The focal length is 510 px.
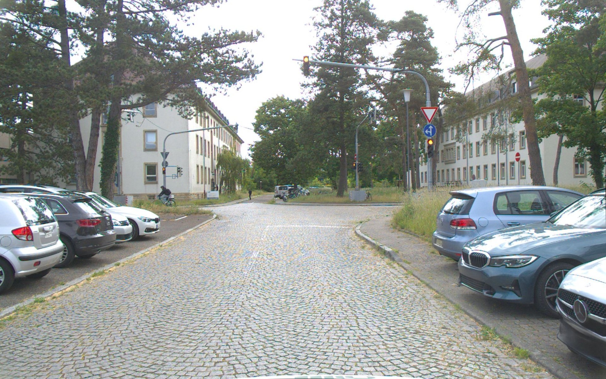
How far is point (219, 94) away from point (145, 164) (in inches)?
1236

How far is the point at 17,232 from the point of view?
7.82 metres

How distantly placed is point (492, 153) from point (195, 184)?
136 ft

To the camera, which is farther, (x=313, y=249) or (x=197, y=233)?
(x=197, y=233)

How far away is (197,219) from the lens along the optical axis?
82.7 ft

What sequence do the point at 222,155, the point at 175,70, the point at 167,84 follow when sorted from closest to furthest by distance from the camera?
the point at 175,70 → the point at 167,84 → the point at 222,155

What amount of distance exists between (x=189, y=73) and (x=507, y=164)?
5306 cm

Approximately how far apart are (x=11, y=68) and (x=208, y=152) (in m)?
44.4

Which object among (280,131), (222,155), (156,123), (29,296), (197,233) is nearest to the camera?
(29,296)

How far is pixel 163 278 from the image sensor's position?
8.90 meters

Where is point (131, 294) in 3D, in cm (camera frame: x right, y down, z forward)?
(-261, 153, 753)

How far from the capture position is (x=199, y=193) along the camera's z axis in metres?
62.1

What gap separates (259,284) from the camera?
26.4ft

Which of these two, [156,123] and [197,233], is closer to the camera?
[197,233]

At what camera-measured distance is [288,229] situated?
60.3ft

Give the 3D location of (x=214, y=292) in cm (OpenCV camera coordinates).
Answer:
(-137, 149, 752)

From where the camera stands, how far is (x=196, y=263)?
1060cm

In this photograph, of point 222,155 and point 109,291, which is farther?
point 222,155

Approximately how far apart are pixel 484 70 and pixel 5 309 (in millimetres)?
23826

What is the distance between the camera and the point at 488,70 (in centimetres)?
2549

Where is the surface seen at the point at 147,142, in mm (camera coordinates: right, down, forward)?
(-17664, -4599, 56277)

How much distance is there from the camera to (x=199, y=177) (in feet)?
205

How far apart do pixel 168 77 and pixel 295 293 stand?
21502mm
